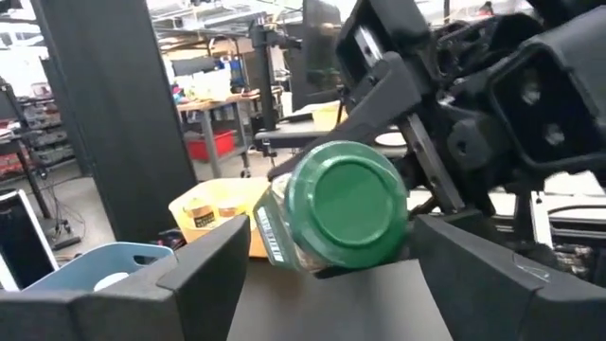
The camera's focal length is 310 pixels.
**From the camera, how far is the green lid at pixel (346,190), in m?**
0.111

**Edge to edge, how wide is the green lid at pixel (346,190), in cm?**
4.5

